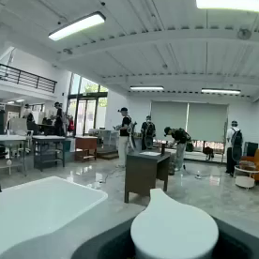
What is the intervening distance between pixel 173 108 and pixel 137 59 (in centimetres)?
302.9

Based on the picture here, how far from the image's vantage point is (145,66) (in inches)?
153.62

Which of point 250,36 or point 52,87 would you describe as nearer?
point 250,36

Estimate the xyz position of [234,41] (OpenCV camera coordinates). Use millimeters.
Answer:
(1543, -1478, 1665)

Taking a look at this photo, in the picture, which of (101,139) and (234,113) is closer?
(234,113)

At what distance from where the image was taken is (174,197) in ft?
7.169

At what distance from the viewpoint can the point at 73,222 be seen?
2.448 ft

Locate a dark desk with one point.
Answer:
[146,169]

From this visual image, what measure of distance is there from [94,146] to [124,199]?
9.567 feet

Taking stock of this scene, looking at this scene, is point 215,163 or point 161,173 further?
point 215,163

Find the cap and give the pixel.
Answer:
(173, 240)

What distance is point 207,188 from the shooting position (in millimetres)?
2517

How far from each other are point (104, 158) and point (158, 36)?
13.605 feet

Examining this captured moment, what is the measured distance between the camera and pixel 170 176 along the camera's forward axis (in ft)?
11.035

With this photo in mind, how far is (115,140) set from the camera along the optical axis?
6537 mm

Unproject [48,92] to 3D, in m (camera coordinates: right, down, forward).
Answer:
(-4.206, -1.890, 7.220)

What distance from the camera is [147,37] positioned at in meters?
2.355

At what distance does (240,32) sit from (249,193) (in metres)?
2.965

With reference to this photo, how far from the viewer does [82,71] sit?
4.412m
